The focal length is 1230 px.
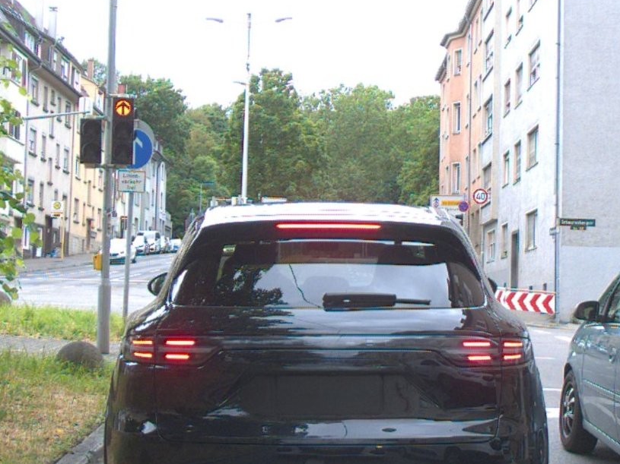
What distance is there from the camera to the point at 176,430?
4.99m

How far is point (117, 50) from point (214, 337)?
11.2 metres

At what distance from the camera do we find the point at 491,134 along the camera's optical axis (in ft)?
169

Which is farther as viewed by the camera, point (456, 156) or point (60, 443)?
point (456, 156)

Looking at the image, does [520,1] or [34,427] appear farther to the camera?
[520,1]

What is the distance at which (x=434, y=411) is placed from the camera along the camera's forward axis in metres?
4.99

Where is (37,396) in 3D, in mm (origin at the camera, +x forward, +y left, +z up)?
(10223, 2249, -1297)

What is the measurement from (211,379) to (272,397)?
1.46 ft

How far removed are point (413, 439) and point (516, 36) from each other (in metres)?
43.0

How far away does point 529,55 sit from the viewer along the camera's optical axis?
43.1 meters

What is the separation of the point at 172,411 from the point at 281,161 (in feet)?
186

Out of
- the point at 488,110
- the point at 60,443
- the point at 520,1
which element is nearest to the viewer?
the point at 60,443

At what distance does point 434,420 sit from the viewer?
4.74 m

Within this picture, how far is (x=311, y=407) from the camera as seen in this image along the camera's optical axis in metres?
4.82

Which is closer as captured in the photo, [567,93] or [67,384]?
[67,384]

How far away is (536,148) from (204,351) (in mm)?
37647

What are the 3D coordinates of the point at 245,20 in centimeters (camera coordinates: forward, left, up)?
(4685, 245, 768)

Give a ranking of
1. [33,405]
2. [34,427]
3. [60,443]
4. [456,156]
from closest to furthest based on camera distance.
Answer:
[60,443] → [34,427] → [33,405] → [456,156]

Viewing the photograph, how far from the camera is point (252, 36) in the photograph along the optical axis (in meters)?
47.1

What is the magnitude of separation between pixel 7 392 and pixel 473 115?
168 feet

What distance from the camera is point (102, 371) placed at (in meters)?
11.8

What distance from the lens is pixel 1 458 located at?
7.69m

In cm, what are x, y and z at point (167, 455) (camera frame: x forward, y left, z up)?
(495, 57, -86)
